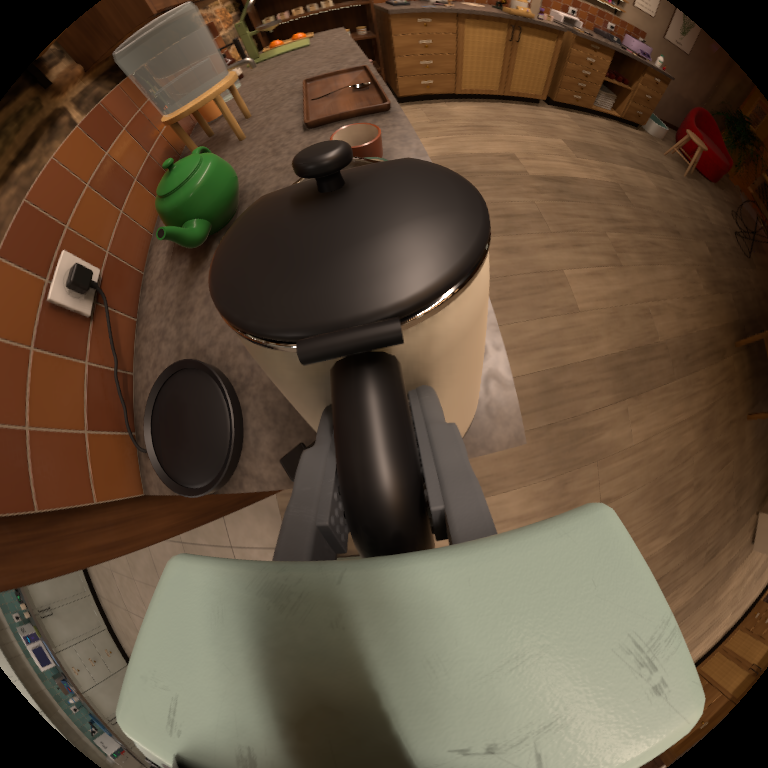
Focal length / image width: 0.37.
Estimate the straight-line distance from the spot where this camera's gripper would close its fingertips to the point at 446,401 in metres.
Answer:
0.033

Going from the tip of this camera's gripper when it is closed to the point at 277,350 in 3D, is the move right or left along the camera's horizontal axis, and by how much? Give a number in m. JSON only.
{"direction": "left", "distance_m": 0.033}

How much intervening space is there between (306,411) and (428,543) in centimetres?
8.9

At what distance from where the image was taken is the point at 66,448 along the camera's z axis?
199 mm

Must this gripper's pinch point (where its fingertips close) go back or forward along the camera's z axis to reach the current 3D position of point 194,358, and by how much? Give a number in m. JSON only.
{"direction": "forward", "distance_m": 0.204}

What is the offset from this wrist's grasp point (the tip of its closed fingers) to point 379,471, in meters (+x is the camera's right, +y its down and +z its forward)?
(0.001, 0.019, -0.066)

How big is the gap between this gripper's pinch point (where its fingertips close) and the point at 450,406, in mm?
40

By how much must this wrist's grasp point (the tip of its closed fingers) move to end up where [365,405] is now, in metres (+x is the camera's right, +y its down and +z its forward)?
(-0.003, 0.003, -0.058)

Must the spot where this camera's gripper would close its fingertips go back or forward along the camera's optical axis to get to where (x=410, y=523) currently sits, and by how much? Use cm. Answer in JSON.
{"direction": "back", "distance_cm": 6.8}

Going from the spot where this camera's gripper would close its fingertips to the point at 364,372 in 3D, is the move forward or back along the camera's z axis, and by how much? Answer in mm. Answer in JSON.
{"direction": "back", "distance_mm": 53}

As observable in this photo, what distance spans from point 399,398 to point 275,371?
5.2 cm

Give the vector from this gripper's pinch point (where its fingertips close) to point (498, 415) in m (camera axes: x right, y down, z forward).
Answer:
(0.122, 0.030, 0.151)

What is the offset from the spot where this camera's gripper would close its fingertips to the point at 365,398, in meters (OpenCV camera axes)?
(-0.003, 0.001, -0.057)

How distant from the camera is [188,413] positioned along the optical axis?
12.24 inches

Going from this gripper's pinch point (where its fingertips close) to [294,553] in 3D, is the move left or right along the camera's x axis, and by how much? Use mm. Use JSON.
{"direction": "left", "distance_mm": 19}

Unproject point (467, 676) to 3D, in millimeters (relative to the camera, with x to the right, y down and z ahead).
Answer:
(9, 33, 19)

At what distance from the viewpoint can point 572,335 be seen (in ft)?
3.710

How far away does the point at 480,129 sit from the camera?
4.509 ft

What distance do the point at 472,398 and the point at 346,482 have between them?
0.128 metres

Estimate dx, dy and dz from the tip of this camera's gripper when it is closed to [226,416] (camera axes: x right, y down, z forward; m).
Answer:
(-0.185, 0.036, 0.169)
